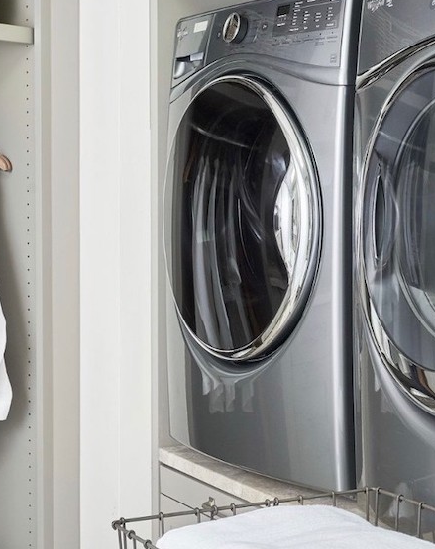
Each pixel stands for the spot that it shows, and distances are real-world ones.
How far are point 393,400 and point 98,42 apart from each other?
1.34 metres

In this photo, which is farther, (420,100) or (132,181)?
(132,181)

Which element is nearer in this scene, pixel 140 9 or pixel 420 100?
pixel 420 100

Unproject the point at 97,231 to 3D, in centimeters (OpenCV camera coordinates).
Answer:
(-29, -10, 269)

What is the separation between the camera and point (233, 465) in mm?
2147

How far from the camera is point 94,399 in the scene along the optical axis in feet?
8.90

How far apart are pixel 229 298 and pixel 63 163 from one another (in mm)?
783

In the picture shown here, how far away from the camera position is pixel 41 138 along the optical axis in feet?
8.79

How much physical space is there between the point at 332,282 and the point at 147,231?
67cm

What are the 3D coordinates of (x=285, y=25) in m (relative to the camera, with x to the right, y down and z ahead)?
(0.12, -0.44, 1.96)

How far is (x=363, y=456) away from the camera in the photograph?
5.88 feet

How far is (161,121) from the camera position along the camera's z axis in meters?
2.38

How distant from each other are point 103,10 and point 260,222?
0.87 metres

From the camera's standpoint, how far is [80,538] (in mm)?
2768

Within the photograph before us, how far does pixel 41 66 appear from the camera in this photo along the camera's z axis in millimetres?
2676

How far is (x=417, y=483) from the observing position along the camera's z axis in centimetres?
167

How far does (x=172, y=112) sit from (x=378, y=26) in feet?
2.15

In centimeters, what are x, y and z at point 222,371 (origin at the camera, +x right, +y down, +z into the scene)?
(1, 19, 214)

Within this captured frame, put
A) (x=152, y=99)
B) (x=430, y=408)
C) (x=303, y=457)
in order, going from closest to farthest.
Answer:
(x=430, y=408) → (x=303, y=457) → (x=152, y=99)

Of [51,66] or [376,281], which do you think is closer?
[376,281]

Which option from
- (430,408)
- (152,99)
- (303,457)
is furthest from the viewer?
(152,99)

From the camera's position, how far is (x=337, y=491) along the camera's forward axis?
186cm

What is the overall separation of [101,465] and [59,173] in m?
0.72
